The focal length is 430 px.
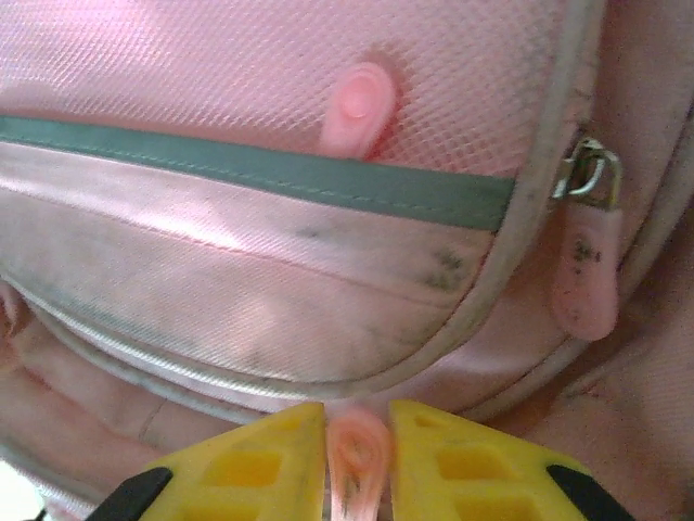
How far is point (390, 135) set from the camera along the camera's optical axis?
0.274 ft

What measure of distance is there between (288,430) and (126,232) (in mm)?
83

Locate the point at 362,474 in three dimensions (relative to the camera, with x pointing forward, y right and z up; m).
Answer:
(0.088, 0.003, -0.043)

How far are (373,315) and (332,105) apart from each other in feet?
0.146

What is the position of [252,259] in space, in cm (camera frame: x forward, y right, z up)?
(10.4, -2.3, 0.1)

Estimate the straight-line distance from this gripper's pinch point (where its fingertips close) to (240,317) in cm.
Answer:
3.9

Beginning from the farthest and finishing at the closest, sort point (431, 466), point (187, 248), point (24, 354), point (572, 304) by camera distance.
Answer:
1. point (24, 354)
2. point (187, 248)
3. point (572, 304)
4. point (431, 466)

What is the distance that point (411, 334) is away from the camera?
0.294ft

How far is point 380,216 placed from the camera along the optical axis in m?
0.085

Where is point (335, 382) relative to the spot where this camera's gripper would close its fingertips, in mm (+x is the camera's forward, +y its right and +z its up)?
(7, -5, 7)

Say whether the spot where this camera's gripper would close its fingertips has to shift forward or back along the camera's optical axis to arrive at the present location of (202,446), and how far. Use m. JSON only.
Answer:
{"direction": "back", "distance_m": 0.022}

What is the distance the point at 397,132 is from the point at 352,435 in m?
0.062

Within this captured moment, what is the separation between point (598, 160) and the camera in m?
0.075

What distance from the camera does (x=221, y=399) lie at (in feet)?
0.414

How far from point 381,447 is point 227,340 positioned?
4.8 centimetres

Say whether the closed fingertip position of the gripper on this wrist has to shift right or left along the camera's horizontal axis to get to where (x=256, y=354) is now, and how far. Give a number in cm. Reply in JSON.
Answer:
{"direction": "left", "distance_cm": 2.5}

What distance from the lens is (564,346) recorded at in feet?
0.308

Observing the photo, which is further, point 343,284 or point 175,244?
point 175,244

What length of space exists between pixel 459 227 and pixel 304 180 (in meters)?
0.034

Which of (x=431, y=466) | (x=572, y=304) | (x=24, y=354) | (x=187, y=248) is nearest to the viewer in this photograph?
(x=431, y=466)

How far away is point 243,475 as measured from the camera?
7.3cm

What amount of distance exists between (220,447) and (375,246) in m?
0.046

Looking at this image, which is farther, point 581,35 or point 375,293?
point 375,293

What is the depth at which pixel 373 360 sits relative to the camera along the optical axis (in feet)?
0.304

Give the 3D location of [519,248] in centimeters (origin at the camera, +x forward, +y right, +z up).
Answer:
(7.7, 3.1, 0.3)

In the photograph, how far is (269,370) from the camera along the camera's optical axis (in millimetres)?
106

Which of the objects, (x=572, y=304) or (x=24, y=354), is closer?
(x=572, y=304)
